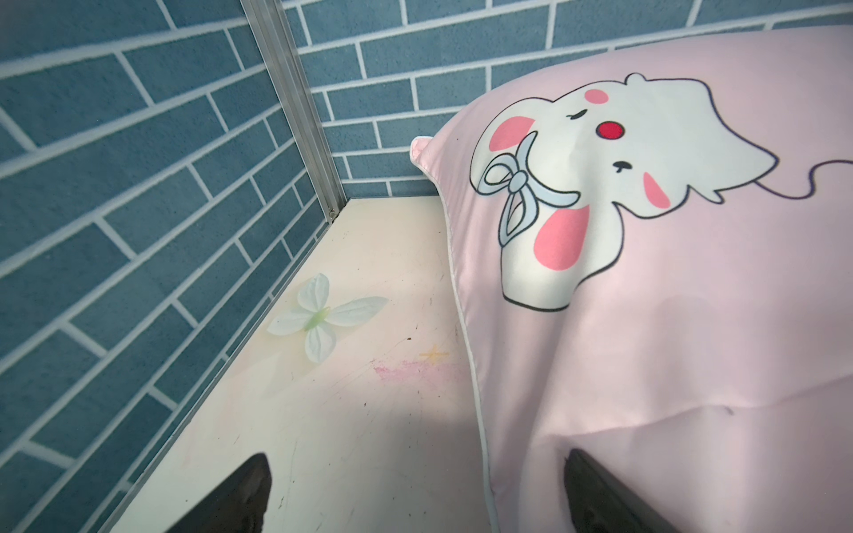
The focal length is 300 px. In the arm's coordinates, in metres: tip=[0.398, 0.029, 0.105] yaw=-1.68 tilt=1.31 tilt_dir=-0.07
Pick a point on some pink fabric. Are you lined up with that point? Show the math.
Pink fabric: at (692, 345)
Spot straight below the gripper: (447, 531)
Gap right in the image ≈ 0.085 m
Gap up in the image ≈ 0.016 m
Image right, in the arm's axes = (cos(yaw), sin(yaw)) = (cos(-1.68), sin(-1.68)) = (-0.109, -0.994)
Image up, in the arm's axes = (-sin(yaw), cos(yaw)) = (0.994, -0.109)
Move = gap right × image right + gap up × image up = 0.085 × (-0.109, -0.994) + 0.016 × (0.994, -0.109) = (0.007, -0.086) m
New position = tip + move = (0.398, 0.029) + (0.007, -0.086) = (0.405, -0.057) m
Distance to move = √(0.007² + (-0.086)²) = 0.086 m
Lined up (within 0.02 m)? 0.086 ≥ 0.02, so no
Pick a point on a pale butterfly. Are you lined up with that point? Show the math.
Pale butterfly: at (318, 318)
Spot straight below the gripper: (447, 531)
Gap right in the image ≈ -0.121 m
Gap up in the image ≈ 0.167 m
Image right, in the arm's axes = (cos(yaw), sin(yaw)) = (cos(-1.68), sin(-1.68)) = (-0.109, -0.994)
Image up, in the arm's axes = (-sin(yaw), cos(yaw)) = (0.994, -0.109)
Move = gap right × image right + gap up × image up = -0.121 × (-0.109, -0.994) + 0.167 × (0.994, -0.109) = (0.179, 0.102) m
New position = tip + move = (0.398, 0.029) + (0.179, 0.102) = (0.577, 0.131) m
Distance to move = √(0.179² + 0.102²) = 0.206 m
Lined up (within 0.02 m)? 0.206 ≥ 0.02, so no
